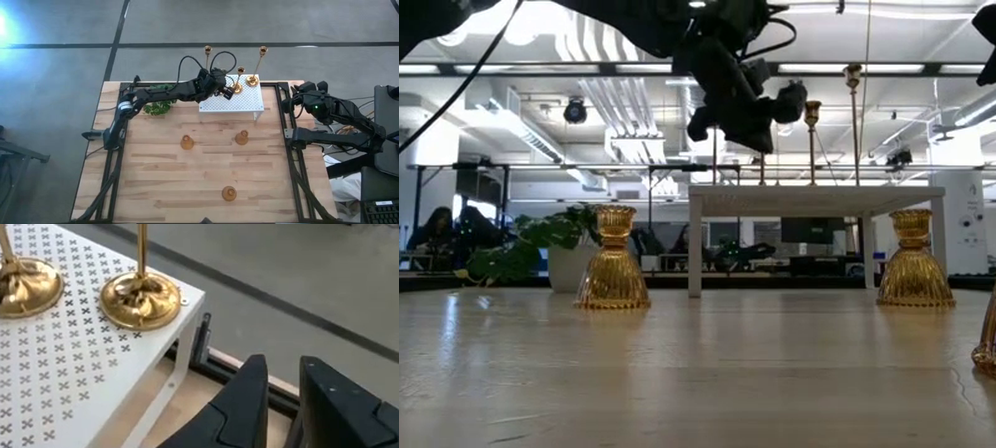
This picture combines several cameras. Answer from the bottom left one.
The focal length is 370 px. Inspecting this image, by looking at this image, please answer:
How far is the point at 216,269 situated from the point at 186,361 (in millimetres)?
1540

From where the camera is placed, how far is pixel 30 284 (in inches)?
12.25

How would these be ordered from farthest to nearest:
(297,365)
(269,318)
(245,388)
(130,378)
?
(269,318)
(297,365)
(130,378)
(245,388)

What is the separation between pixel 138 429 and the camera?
406mm

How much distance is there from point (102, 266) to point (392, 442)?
1.083ft

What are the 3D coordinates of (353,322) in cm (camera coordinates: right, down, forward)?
(76.0, -6.6, 176.5)

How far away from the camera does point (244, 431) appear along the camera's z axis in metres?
0.066

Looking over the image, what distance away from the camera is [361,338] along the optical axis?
5.574ft

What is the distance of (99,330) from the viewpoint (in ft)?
1.017

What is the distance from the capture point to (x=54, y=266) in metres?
0.351

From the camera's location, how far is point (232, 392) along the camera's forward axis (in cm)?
8.2

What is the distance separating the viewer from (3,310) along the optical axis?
303 mm

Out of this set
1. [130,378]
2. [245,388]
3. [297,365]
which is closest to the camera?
[245,388]

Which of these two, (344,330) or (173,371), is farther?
(344,330)

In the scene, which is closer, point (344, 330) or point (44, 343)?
point (44, 343)

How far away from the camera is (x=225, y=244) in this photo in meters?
2.077

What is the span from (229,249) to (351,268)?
0.719 meters

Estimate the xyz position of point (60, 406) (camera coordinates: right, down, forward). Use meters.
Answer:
(-0.090, 0.045, 0.265)

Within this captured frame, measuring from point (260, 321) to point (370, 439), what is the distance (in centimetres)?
166.4

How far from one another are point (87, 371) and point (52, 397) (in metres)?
0.029

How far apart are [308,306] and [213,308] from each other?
48.2 centimetres

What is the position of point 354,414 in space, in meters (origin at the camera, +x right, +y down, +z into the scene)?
(0.030, 0.015, 0.069)

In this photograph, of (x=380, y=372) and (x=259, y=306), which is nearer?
(x=380, y=372)
